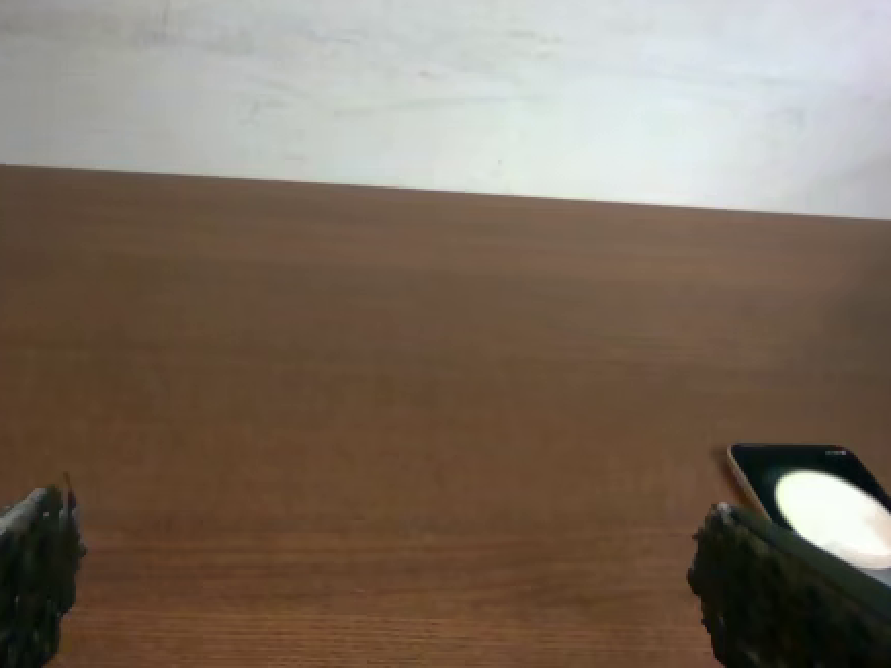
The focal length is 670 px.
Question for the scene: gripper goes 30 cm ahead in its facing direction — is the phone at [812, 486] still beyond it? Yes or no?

No

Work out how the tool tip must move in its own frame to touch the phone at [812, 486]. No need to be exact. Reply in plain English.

It's 21 cm right, 16 cm down and 19 cm forward.

